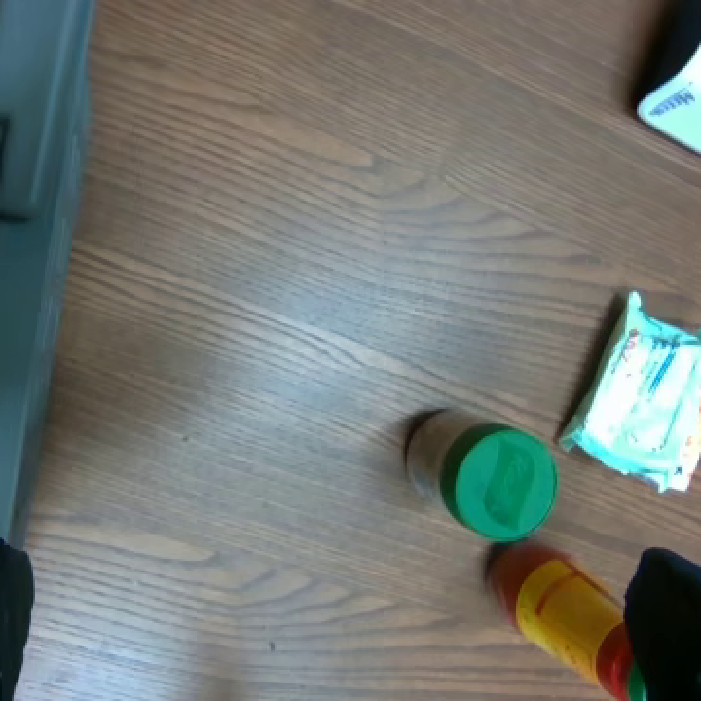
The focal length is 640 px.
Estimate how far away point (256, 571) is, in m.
0.423
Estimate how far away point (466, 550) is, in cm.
45.5
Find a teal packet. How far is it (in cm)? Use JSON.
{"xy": [639, 427], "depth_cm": 44.2}
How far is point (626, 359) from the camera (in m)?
0.442
